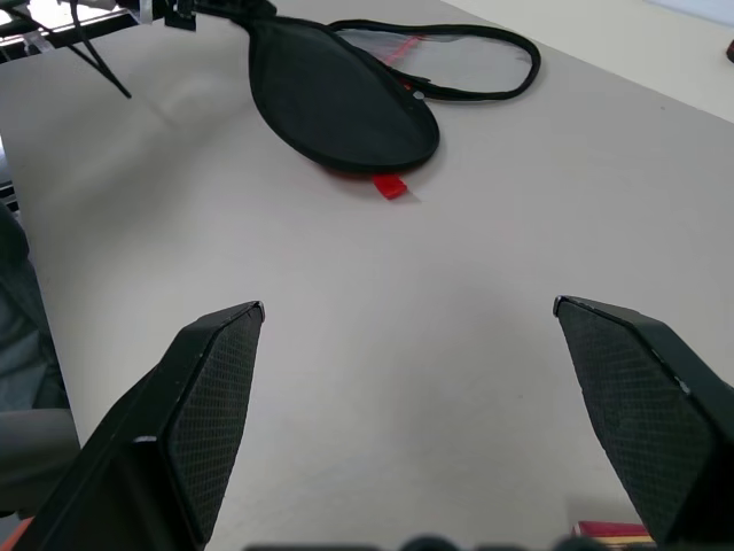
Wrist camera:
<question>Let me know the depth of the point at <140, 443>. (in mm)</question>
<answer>57 mm.</answer>
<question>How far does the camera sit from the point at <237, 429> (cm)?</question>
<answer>8.4 cm.</answer>
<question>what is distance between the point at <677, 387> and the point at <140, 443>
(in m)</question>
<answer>0.075 m.</answer>
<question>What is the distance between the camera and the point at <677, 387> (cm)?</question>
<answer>6.4 cm.</answer>
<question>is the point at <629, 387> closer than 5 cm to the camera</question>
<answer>No.</answer>
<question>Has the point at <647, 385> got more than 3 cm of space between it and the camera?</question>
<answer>Yes.</answer>
